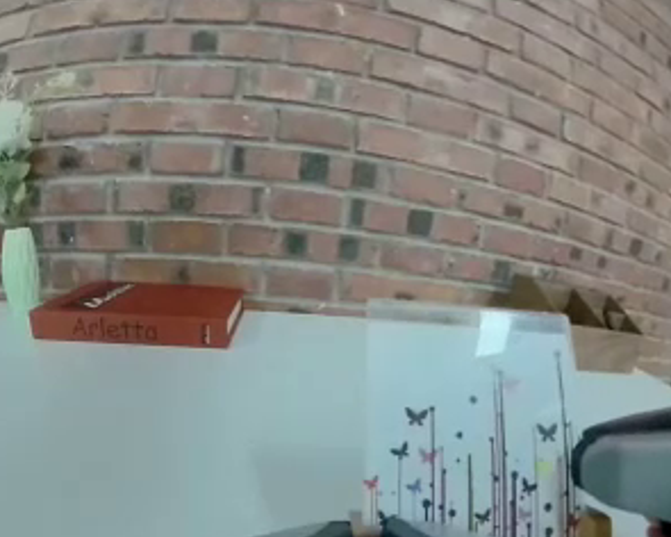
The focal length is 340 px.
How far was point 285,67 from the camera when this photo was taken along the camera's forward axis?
497 millimetres

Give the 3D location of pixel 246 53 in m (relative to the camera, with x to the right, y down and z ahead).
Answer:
(-0.129, -0.317, 0.487)

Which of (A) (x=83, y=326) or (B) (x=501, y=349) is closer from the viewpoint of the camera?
(B) (x=501, y=349)

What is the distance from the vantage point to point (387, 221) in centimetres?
55.2

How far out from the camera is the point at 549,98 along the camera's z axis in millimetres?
553

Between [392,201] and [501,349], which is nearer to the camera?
[501,349]

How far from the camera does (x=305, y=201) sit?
0.531 m

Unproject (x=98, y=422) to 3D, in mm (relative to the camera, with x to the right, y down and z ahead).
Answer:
(-185, 107, 220)

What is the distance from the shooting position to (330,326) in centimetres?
50.0

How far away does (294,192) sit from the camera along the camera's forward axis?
0.527m

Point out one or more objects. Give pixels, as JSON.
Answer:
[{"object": "printed panel", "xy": [474, 428]}]

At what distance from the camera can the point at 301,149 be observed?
519mm

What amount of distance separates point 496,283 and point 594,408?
1.019 feet

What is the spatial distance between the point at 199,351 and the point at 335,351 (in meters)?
0.159

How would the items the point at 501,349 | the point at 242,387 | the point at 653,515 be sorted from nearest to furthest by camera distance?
the point at 653,515
the point at 501,349
the point at 242,387

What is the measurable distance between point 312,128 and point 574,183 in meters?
0.485

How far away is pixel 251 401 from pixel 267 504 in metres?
0.115

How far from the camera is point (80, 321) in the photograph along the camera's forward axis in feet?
1.150
